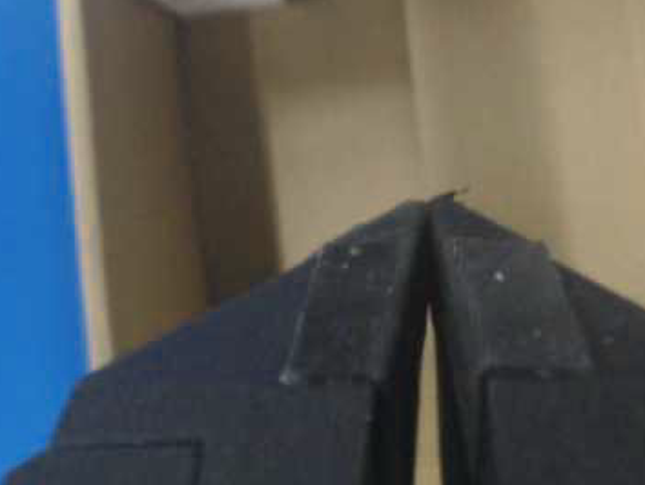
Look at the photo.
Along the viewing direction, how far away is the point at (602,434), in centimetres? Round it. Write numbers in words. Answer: eight centimetres
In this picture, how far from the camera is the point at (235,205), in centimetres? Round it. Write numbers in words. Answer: thirty-six centimetres
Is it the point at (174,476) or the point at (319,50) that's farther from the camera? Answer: the point at (319,50)
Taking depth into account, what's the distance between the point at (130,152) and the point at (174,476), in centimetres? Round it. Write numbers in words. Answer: twenty-three centimetres
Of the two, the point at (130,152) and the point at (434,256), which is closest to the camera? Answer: the point at (434,256)
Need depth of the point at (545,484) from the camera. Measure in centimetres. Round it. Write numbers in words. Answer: eight centimetres
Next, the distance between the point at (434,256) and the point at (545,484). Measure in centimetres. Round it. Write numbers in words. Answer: six centimetres
